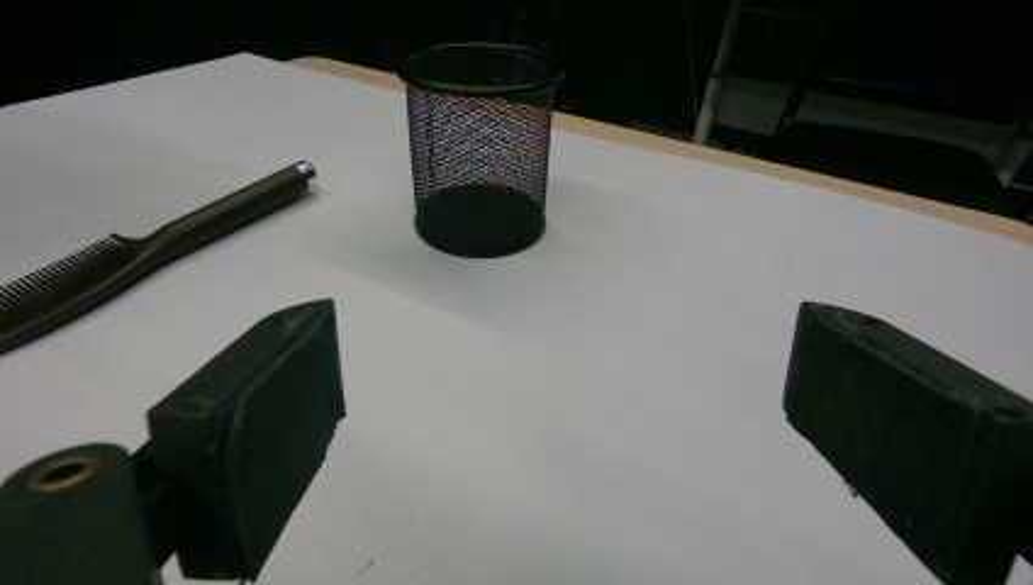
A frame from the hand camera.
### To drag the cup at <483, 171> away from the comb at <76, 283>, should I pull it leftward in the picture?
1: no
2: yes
1: no

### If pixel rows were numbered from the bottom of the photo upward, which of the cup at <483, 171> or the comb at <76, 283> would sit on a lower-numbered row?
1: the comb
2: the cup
1: the comb

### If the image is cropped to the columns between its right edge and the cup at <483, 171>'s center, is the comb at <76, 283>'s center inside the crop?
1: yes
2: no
2: no

